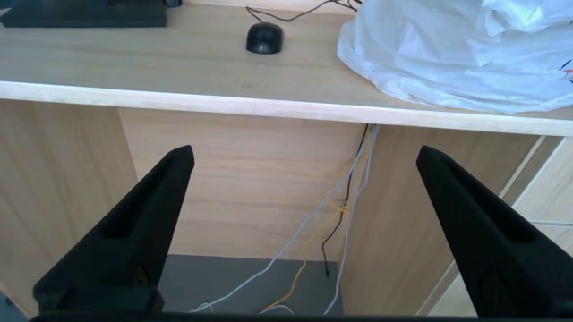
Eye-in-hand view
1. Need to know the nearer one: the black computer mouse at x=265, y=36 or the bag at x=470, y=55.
That would be the bag.
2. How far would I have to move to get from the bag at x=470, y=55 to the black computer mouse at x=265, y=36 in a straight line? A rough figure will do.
About 10 inches, straight-line.
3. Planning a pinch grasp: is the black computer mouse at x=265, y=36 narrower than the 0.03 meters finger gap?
no
